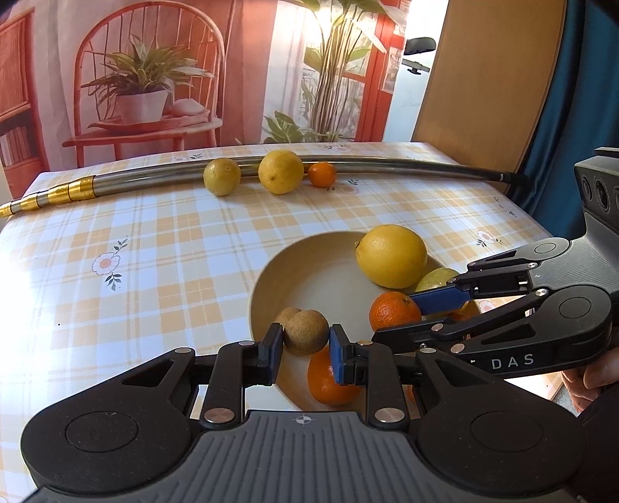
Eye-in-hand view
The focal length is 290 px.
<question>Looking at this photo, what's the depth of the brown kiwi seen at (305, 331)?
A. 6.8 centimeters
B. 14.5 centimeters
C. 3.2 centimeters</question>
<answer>B. 14.5 centimeters</answer>
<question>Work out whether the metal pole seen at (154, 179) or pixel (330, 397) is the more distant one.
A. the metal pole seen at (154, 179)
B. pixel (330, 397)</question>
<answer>A. the metal pole seen at (154, 179)</answer>
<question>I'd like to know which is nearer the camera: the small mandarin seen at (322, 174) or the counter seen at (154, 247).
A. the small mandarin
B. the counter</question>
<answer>B. the counter</answer>
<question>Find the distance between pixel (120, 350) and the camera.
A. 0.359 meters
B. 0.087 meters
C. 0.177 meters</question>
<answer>C. 0.177 meters</answer>
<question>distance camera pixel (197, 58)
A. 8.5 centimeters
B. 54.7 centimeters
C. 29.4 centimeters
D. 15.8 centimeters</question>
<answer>B. 54.7 centimeters</answer>
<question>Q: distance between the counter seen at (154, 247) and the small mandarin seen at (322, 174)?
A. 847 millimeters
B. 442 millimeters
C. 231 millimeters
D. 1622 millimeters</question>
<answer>C. 231 millimeters</answer>
